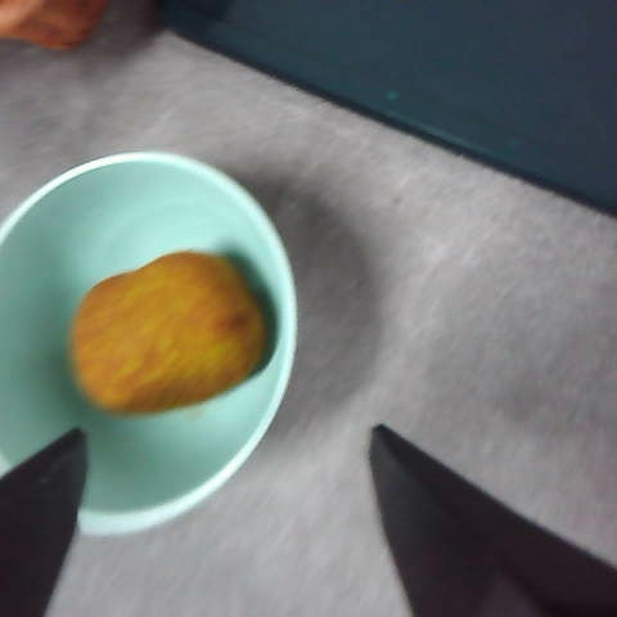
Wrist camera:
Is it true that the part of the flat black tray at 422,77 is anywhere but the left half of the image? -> yes
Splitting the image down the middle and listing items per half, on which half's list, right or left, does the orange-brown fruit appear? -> left
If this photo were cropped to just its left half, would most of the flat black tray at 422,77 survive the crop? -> no
